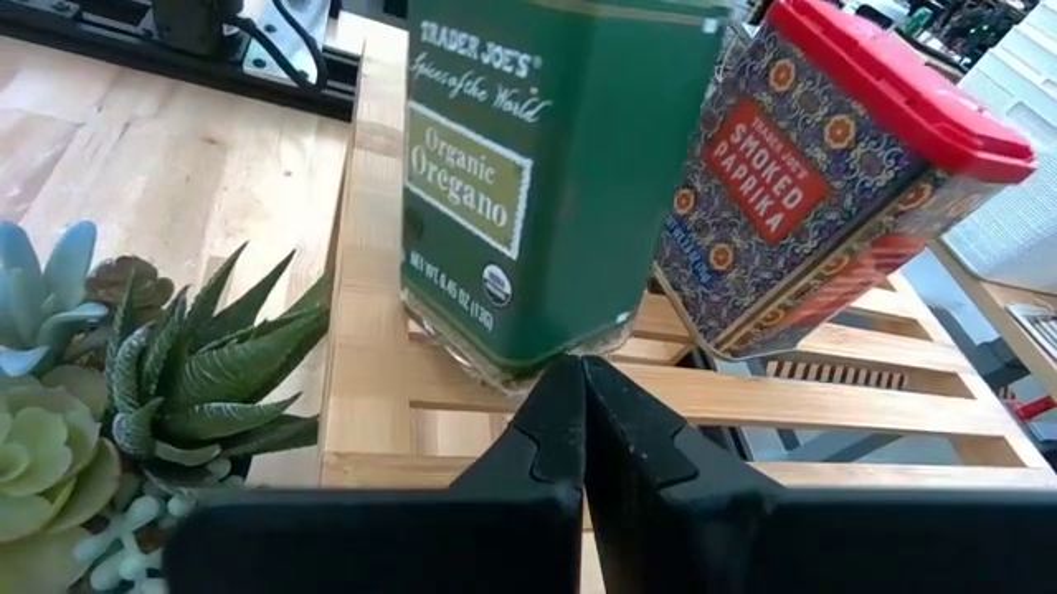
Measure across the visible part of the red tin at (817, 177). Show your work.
Actual span ≈ 7.1 cm
Opposite edges: (733, 61), (888, 275)
Span in pixels = √((888 - 733)² + (275 - 61)²) = 264 px
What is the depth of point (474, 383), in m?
0.119
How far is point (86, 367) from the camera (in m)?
0.174
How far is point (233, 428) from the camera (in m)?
0.159
